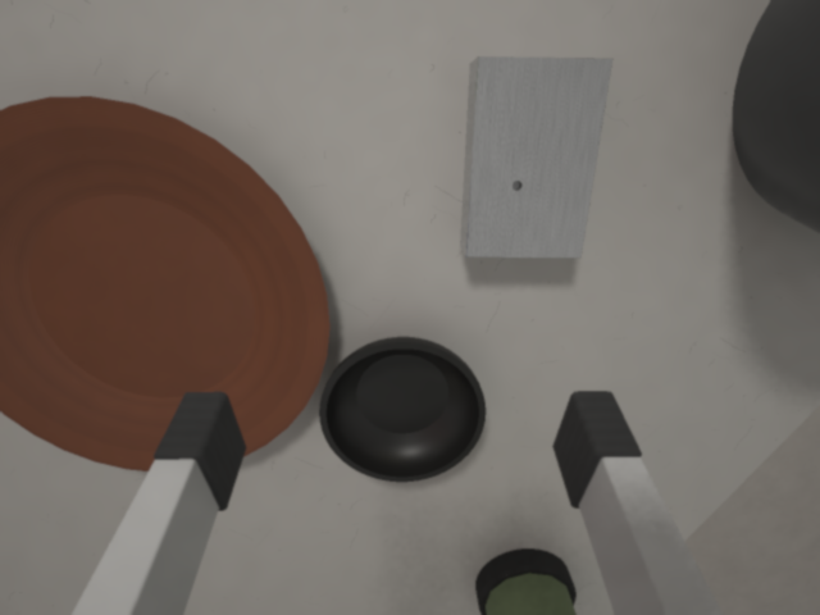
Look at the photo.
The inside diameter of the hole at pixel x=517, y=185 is 0.006 m.
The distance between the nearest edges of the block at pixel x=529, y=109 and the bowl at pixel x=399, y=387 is 0.062 m.
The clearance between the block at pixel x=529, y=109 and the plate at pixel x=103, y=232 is 0.091 m.
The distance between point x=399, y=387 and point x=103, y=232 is 0.223 m.
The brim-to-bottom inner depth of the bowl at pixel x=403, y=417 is 0.027 m.
